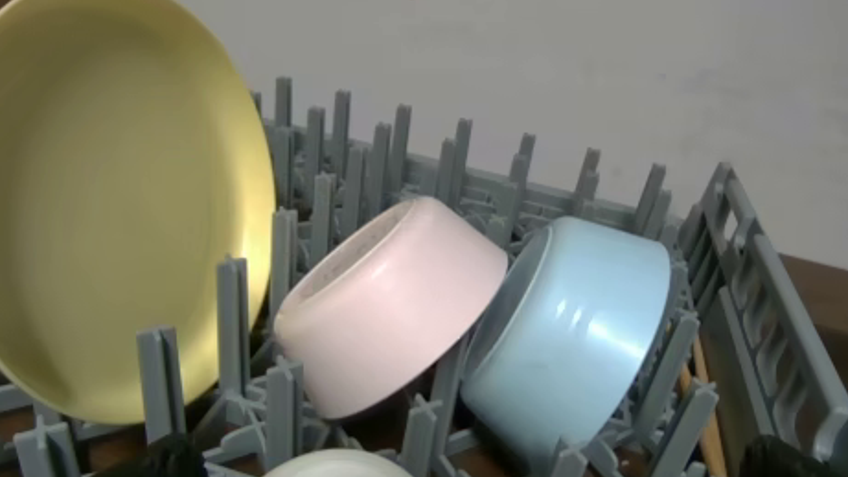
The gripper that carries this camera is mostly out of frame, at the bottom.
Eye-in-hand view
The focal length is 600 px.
Q: To center the gripper on the yellow plate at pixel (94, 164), go left or right?
A: left
Q: What distance along the pointing axis separates the jaws from the yellow plate? I need it in cm.
A: Around 17.0 cm to go.
